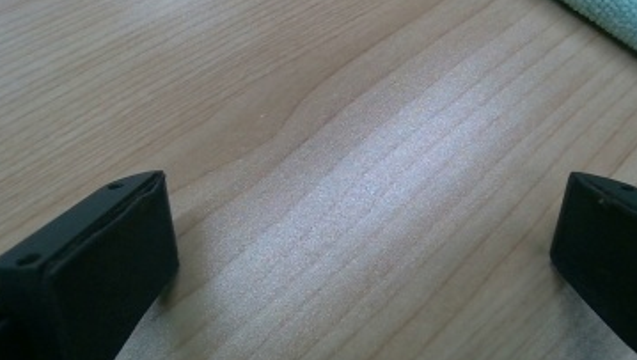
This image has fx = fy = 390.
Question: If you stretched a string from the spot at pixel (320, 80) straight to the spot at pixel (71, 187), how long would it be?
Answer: around 7.5 cm

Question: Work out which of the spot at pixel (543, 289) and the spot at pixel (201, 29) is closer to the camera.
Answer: the spot at pixel (543, 289)

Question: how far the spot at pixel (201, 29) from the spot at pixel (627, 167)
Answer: around 13.4 cm

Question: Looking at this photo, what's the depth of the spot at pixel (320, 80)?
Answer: around 11.7 cm

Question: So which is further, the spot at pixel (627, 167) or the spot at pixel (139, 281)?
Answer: the spot at pixel (627, 167)

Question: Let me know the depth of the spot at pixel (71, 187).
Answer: around 10.5 cm

